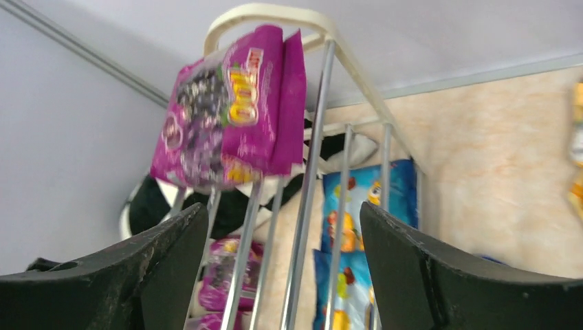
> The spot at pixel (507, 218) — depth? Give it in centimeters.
about 44.3 centimeters
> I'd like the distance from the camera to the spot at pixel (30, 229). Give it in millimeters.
about 719 millimeters
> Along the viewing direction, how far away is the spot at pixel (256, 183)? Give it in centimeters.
about 27.3 centimeters
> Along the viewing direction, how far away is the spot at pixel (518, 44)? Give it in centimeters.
about 51.0 centimeters
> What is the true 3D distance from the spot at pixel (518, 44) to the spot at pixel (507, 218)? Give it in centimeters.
about 30.6 centimeters
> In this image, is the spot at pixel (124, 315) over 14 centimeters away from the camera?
no
